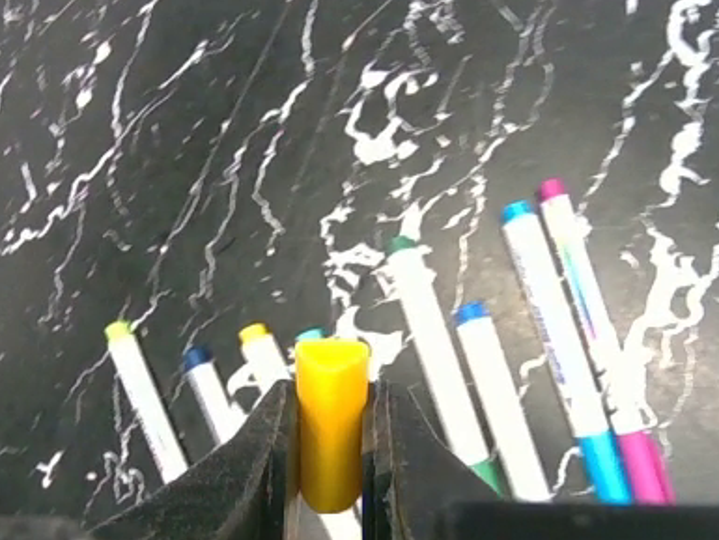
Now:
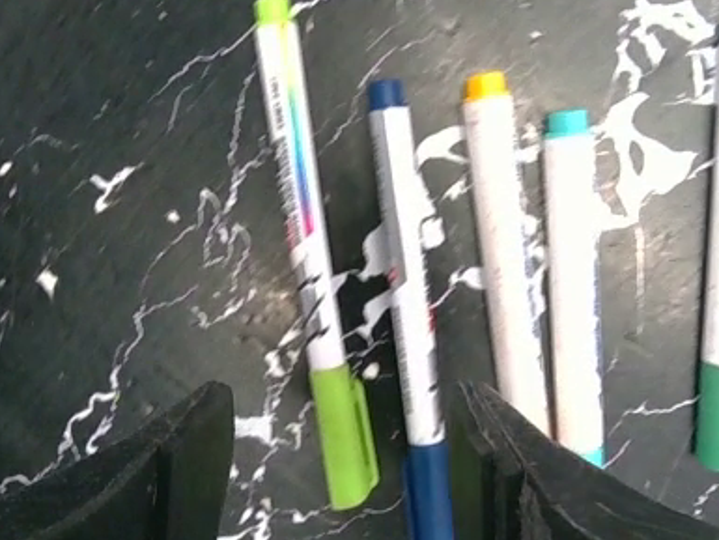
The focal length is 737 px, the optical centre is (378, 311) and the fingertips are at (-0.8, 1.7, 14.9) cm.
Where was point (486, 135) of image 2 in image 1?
[260, 363]
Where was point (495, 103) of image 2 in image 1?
[262, 342]
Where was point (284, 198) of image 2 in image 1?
[148, 444]
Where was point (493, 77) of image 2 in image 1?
[256, 326]
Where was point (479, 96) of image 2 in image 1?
[249, 341]
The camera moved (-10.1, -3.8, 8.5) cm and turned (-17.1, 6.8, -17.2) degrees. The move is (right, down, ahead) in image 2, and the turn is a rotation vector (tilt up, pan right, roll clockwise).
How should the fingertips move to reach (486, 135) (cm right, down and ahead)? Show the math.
Same point in image 1: (260, 363)
Lens distortion: small
Corrected for the turn = (260, 363) rotated by (17.1, -6.8, 17.2) degrees = (187, 88)
Shift in x = 187 - 486 = -299 px
Pixels from centre = 187 - 378 = -191 px
Depth = (focal length · move right - pixels from centre · move ahead) / shift = (737 · (-10.1) - (-191) · 8.5) / (-299) = (-7443.7 - (-1623.5)) / (-299) = -5820.2 / (-299) = 19.5 cm
Right of the camera = (x - centre x) · depth / focal length = (486 - 378) · 19.5 / 737 = 2.9 cm
Down from the camera = (y - centre y) · depth / focal length = (135 - 311) · 19.5 / 737 = -4.7 cm
From the fingertips = (right, down, depth) - fingertips = (2.9, -4.7, 19.5) - (-0.8, 1.7, 14.9) = (3.7, -6.4, 4.6) cm
Between the fingers? no
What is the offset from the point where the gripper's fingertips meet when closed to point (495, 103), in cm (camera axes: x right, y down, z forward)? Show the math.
Same point in image 1: (262, 342)
Lens distortion: small
Corrected for the turn = (262, 342) rotated by (17.1, -6.8, 17.2) degrees = (194, 66)
Shift in x = 194 - 495 = -301 px
Pixels from centre = 194 - 378 = -184 px
Depth = (focal length · move right - pixels from centre · move ahead) / shift = (737 · (-10.1) - (-184) · 8.5) / (-301) = (-7443.7 - (-1564)) / (-301) = -5879.7 / (-301) = 19.5 cm
Right of the camera = (x - centre x) · depth / focal length = (495 - 378) · 19.5 / 737 = 3.1 cm
Down from the camera = (y - centre y) · depth / focal length = (103 - 311) · 19.5 / 737 = -5.5 cm
From the fingertips = (right, down, depth) - fingertips = (3.1, -5.5, 19.5) - (-0.8, 1.7, 14.9) = (3.9, -7.2, 4.6) cm
Between the fingers? no
